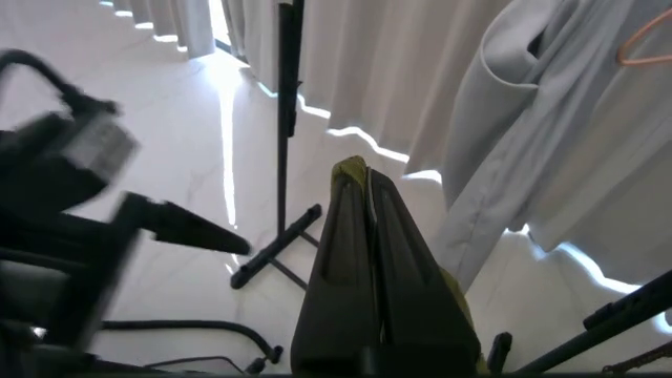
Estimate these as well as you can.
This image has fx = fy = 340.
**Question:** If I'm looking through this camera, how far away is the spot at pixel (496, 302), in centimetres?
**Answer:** Somewhere near 109.6 cm.

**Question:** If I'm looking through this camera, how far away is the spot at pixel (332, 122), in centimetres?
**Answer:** Somewhere near 157.5 cm.

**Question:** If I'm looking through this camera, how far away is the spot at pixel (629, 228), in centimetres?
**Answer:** Somewhere near 109.3 cm.

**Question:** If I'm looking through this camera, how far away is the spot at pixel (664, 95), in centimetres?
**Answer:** Somewhere near 86.5 cm.

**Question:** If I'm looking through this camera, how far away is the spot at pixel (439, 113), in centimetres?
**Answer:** Somewhere near 128.9 cm.

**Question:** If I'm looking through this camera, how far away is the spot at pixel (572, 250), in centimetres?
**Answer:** Somewhere near 125.7 cm.

